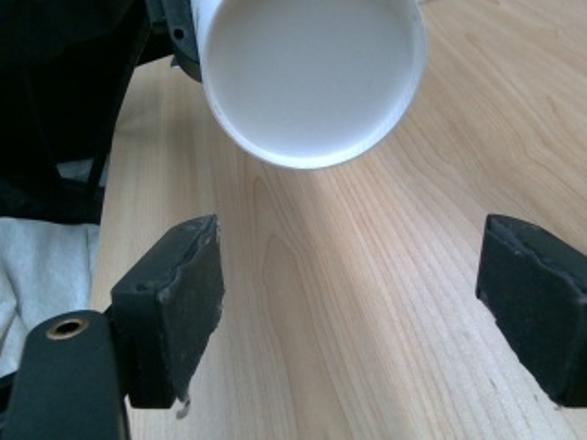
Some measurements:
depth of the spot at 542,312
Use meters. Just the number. 0.071
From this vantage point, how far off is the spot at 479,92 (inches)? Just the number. 12.0
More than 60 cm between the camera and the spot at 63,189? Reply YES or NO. NO
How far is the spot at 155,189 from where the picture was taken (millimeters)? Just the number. 327
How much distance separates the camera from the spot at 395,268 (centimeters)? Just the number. 22.6
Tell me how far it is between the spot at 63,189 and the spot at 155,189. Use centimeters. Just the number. 13.3
